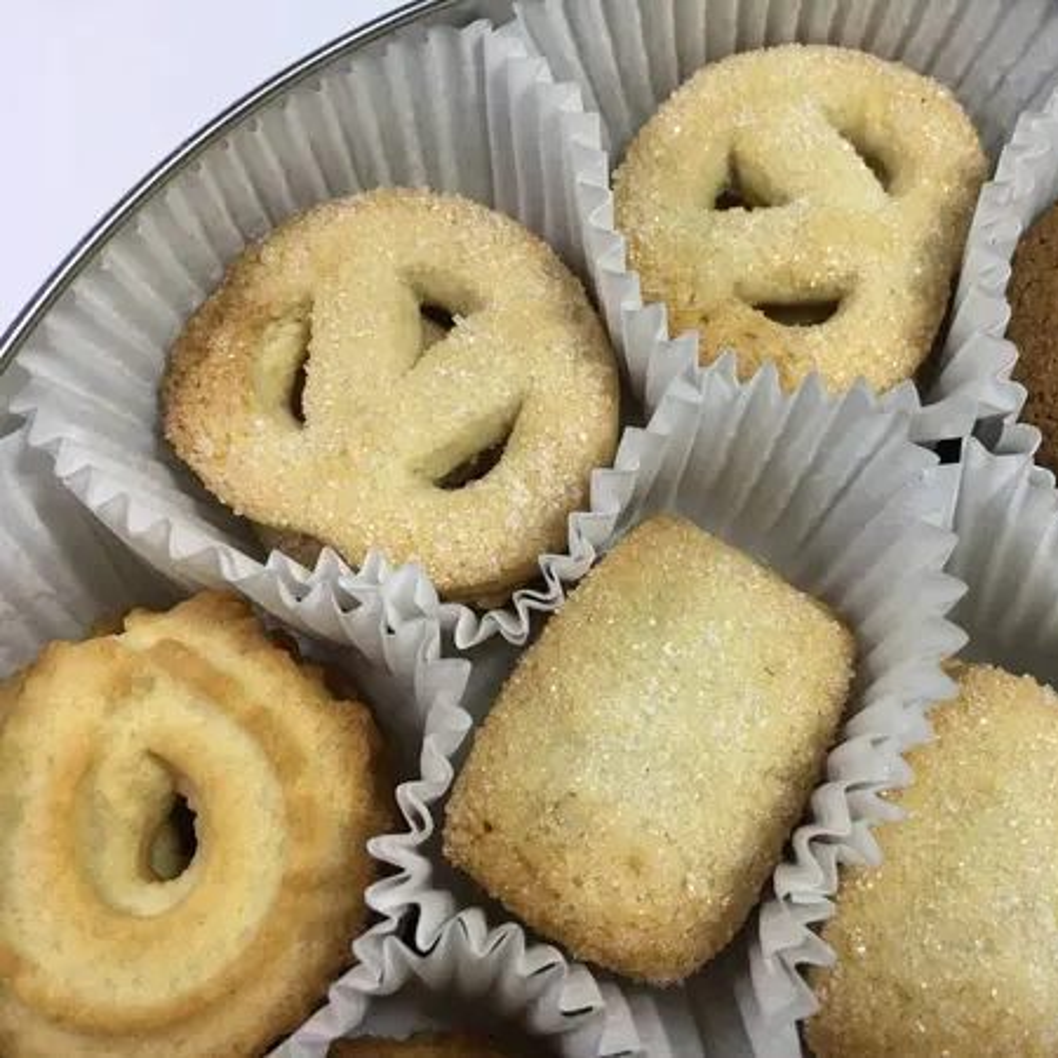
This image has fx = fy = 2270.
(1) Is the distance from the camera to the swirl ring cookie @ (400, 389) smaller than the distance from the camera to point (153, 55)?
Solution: Yes
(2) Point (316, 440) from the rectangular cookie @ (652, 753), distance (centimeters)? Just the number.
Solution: 5.1
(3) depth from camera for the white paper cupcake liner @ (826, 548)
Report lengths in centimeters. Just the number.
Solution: 25.6
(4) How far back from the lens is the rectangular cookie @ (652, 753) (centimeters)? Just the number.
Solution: 23.3
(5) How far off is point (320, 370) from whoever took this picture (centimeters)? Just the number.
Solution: 24.9
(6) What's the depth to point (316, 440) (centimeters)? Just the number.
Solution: 24.7
